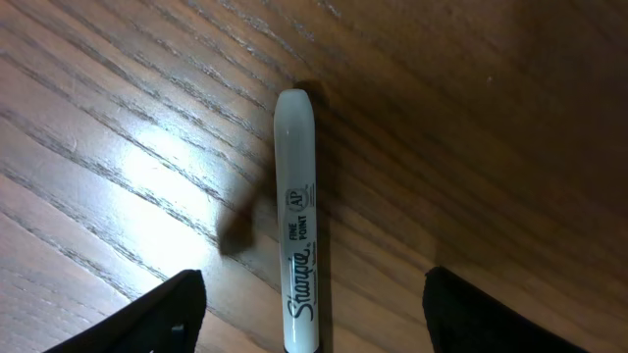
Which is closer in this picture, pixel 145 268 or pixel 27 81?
pixel 27 81

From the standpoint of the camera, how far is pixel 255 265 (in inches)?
4.33

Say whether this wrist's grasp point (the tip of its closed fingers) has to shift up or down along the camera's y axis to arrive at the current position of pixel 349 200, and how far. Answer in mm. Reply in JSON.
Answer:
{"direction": "up", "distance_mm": 27}

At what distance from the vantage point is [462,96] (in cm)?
8.7

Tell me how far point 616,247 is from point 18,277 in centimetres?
20.8

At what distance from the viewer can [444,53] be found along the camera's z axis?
0.274 ft

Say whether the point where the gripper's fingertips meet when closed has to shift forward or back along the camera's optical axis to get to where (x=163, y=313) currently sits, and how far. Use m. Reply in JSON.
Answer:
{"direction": "back", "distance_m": 0.022}

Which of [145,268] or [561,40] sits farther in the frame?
[145,268]

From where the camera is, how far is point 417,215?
0.332 ft

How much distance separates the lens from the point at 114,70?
0.09 metres

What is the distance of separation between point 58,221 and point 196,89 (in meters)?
0.07

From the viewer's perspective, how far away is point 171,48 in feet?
0.28

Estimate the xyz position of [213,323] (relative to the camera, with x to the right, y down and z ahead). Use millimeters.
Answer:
(-37, 56, 120)

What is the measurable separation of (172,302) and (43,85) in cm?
7.2

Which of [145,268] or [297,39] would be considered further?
[145,268]

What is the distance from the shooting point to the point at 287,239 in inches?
3.74

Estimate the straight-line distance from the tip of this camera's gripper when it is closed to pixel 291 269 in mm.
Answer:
9

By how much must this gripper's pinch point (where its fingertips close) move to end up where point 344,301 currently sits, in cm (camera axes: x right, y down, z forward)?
(1.2, 1.1, 2.0)

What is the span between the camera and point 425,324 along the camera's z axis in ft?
0.38

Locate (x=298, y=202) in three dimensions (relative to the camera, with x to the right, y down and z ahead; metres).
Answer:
(-0.003, 0.008, 0.091)

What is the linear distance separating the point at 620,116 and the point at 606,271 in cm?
5.4

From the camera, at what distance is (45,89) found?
9.0cm

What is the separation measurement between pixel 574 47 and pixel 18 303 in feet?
0.66

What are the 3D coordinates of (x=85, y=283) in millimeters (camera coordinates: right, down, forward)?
(-83, 40, 115)
